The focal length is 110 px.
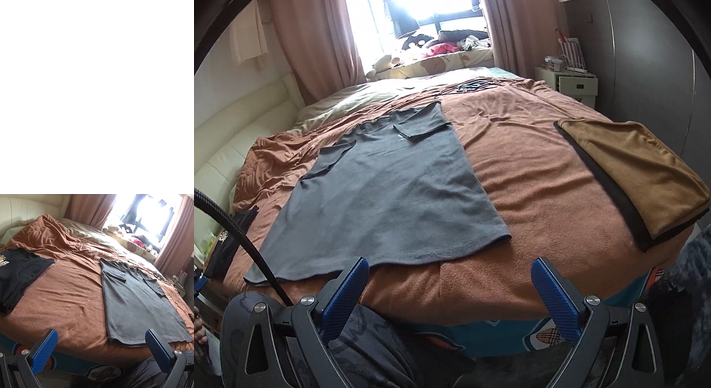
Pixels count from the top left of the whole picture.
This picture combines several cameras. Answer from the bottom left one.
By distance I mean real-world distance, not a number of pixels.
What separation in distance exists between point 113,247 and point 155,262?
3.307 feet

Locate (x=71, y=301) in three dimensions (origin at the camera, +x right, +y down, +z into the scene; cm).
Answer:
(-7.5, 3.1, 30.9)

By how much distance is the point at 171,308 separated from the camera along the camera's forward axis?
0.534m

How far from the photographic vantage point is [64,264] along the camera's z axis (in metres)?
0.497

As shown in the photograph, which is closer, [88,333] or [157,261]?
[88,333]

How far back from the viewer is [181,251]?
4.707 feet

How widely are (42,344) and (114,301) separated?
316 millimetres

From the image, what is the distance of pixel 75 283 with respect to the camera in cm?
39.2

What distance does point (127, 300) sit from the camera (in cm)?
41.8

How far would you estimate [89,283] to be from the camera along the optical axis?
429 millimetres

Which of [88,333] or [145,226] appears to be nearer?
[88,333]

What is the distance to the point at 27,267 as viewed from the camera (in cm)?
30.1

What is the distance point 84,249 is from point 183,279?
6.296 feet

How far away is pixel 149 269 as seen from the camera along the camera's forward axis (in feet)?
3.597

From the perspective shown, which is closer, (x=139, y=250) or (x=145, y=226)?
(x=139, y=250)

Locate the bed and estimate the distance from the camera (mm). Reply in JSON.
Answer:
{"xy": [69, 302], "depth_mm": 298}

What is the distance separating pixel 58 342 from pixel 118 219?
2.541 meters

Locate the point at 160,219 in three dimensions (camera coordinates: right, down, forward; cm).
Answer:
(136.4, -160.7, 160.9)
